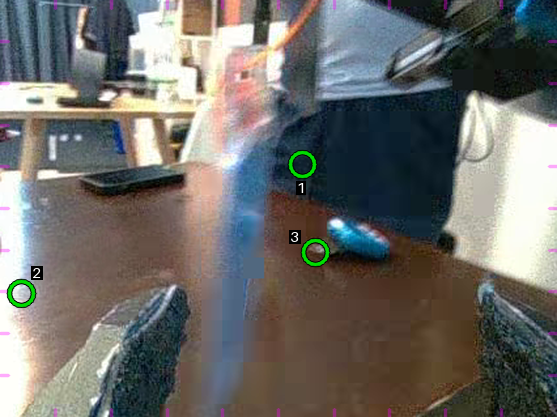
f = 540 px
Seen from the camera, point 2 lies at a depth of 16 inches.
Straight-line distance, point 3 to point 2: 12 inches.
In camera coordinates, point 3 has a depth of 23 inches.
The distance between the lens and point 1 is 34 inches.
